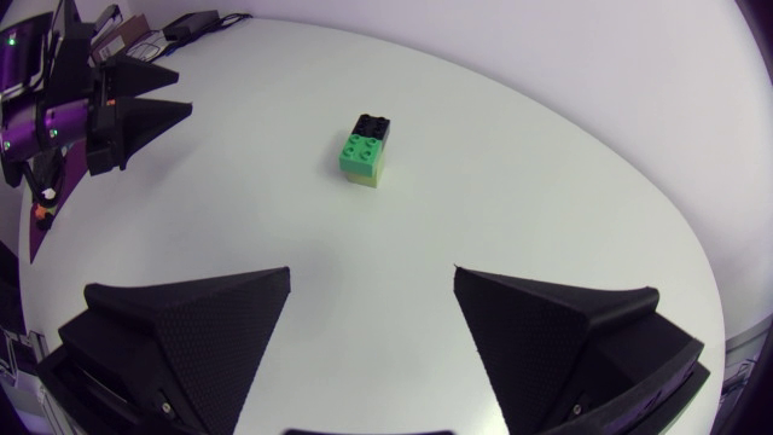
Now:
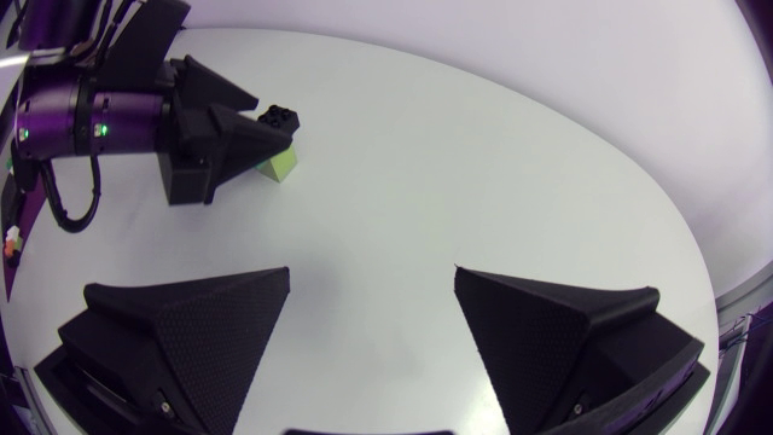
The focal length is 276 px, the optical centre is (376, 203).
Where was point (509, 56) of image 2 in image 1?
[576, 92]
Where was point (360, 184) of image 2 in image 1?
[451, 199]
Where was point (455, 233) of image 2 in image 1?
[530, 253]
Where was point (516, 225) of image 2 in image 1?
[576, 251]
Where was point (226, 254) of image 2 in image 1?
[319, 250]
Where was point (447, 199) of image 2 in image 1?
[524, 222]
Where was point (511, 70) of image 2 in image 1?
[576, 106]
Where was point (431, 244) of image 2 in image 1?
[510, 260]
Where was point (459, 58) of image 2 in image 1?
[531, 88]
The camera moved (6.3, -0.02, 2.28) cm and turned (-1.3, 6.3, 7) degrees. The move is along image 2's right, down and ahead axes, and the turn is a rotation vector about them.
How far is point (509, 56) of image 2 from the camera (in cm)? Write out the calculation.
Match in image 1: (576, 92)
Lens distortion: too large to triangulate
Depth ≈ 35.4 cm
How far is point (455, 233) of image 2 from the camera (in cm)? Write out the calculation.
Match in image 1: (530, 253)
Lens distortion: too large to triangulate
Depth ≈ 24.8 cm
